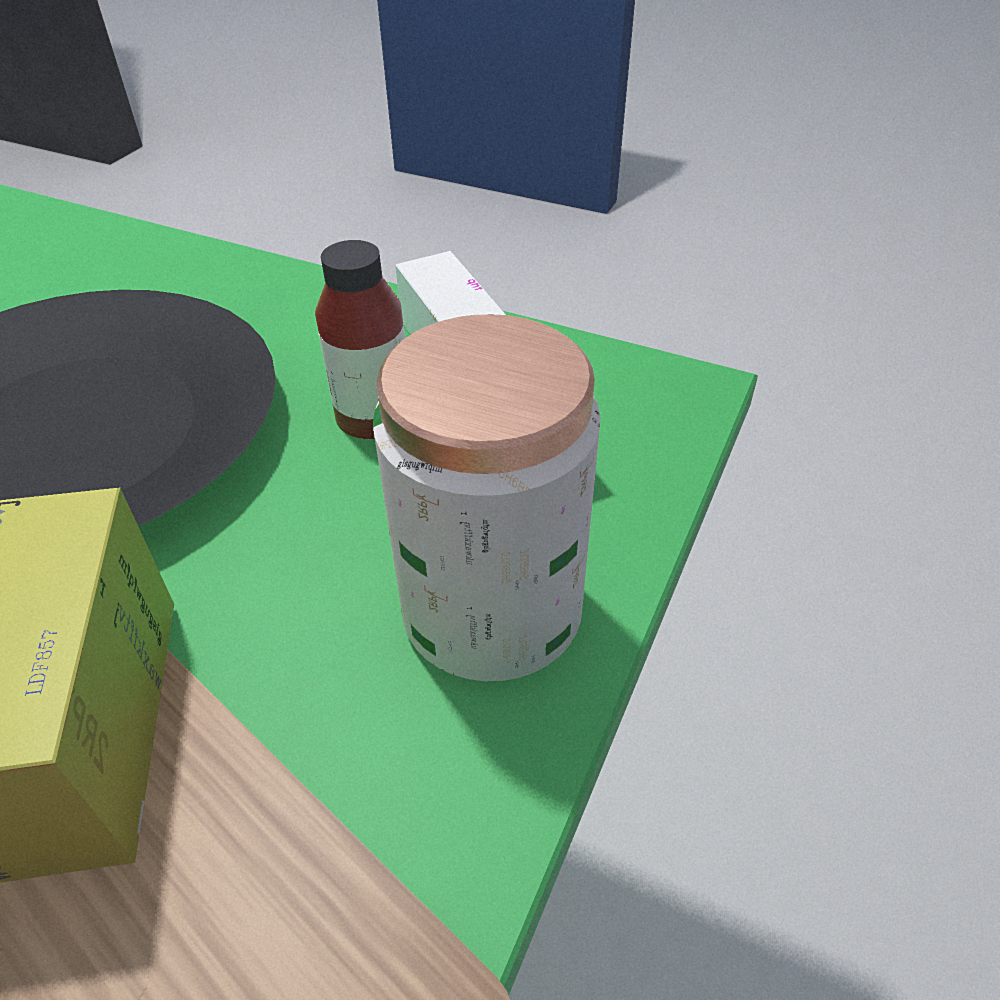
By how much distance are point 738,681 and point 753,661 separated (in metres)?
0.041

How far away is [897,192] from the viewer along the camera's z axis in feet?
6.860

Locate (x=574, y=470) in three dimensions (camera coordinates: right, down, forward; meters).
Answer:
(0.026, -0.010, 0.299)

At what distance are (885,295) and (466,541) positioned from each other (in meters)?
1.731

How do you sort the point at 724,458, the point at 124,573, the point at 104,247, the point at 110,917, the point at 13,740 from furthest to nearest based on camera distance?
the point at 104,247 → the point at 724,458 → the point at 124,573 → the point at 110,917 → the point at 13,740

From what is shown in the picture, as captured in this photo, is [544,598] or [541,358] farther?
[544,598]

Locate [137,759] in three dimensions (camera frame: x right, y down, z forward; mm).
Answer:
(-143, 102, 335)

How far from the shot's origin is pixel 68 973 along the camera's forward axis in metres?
0.294

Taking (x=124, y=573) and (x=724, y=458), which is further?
(x=724, y=458)

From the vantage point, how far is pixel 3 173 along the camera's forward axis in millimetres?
2219

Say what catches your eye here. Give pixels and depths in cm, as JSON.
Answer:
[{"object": "bottle", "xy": [356, 331], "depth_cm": 44.0}]

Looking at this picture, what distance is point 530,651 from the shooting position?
361 millimetres

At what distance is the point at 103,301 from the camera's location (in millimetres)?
559

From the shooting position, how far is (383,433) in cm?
30.7

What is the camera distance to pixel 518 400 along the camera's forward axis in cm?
29.2

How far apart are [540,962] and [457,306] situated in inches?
28.00

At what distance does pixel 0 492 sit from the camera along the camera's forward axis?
45.6 cm

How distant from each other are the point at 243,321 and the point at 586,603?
29.1 centimetres
